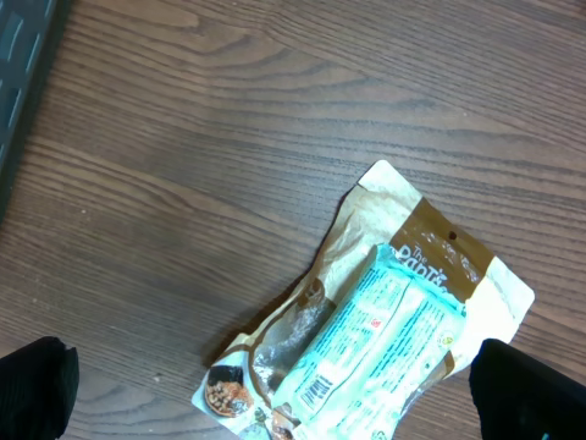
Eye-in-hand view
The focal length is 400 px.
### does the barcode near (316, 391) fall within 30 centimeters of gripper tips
Yes.

